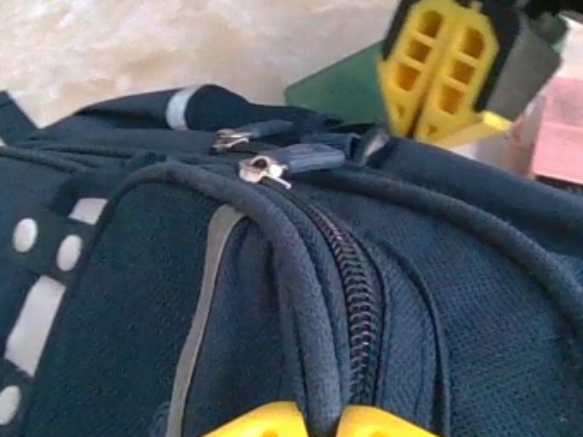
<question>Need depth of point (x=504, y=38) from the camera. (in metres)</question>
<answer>Point (x=504, y=38) sits about 0.231 m away.</answer>
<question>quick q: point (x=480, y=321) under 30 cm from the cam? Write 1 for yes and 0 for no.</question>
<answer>1</answer>
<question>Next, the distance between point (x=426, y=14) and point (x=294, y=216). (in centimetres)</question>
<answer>I'd say 15.8 cm.</answer>
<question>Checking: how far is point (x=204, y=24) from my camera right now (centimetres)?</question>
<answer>Somewhere near 51.9 cm.</answer>
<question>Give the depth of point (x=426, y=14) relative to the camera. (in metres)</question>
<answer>Estimated at 0.252 m.</answer>
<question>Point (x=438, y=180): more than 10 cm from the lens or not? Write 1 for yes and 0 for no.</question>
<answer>1</answer>
